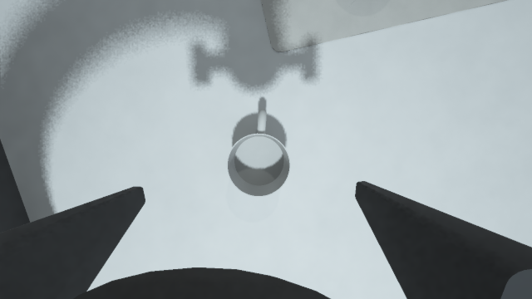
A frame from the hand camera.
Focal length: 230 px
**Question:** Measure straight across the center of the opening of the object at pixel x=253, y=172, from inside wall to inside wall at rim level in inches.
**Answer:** 2.8

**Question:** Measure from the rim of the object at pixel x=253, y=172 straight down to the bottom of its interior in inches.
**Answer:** 2.2

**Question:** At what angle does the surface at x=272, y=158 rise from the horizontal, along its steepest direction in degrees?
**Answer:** 0

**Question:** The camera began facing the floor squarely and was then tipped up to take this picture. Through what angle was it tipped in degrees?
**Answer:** 3

